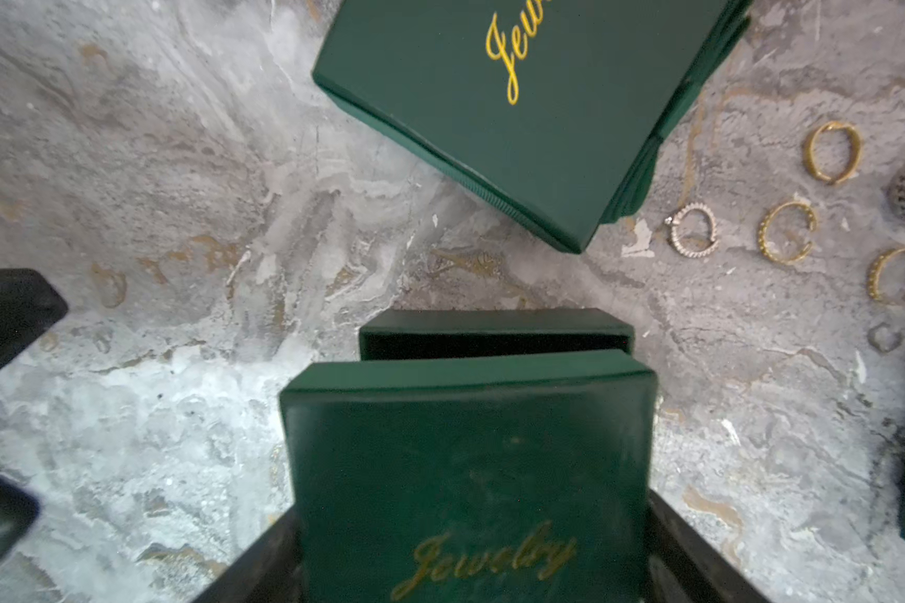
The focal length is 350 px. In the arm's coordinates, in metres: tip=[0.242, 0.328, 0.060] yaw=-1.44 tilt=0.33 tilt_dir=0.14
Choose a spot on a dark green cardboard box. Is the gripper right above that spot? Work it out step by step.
Dark green cardboard box: pixel (545, 123)
Going straight down, the gripper lands at: (484, 509)
Offset right in the picture: about 0.016 m
Offset up in the picture: about 0.096 m
Picture right, in the arm's axes = (cos(yaw), sin(yaw)) = (cos(-1.44), sin(-1.44)) = (0.130, -0.991)
Picture up, in the arm's axes = (-sin(yaw), cos(yaw)) = (0.991, 0.130)
Move = offset right * picture right + offset up * picture up = 0.016 * (0.130, -0.991) + 0.096 * (0.991, 0.130) = (0.097, -0.003) m
New position = tip + move = (0.242, 0.328) + (0.097, -0.003) = (0.339, 0.325) m
Length of the move = sqrt(0.097^2 + (-0.003)^2) = 0.097 m
Lined up (within 0.02 m)? 0.097 >= 0.02, so no
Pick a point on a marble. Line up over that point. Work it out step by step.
Marble: pixel (225, 223)
Going straight down, the gripper lands at: (484, 509)
Offset right in the picture: about -0.096 m
Offset up in the picture: about 0.075 m
Picture right, in the arm's axes = (cos(yaw), sin(yaw)) = (cos(-1.44), sin(-1.44)) = (0.130, -0.991)
Picture up, in the arm's axes = (-sin(yaw), cos(yaw)) = (0.991, 0.130)
Move = offset right * picture right + offset up * picture up = -0.096 * (0.130, -0.991) + 0.075 * (0.991, 0.130) = (0.062, 0.105) m
New position = tip + move = (0.242, 0.328) + (0.062, 0.105) = (0.304, 0.433) m
Length of the move = sqrt(0.062^2 + 0.105^2) = 0.122 m
Lined up before the move (within 0.02 m)? 0.122 >= 0.02, so no
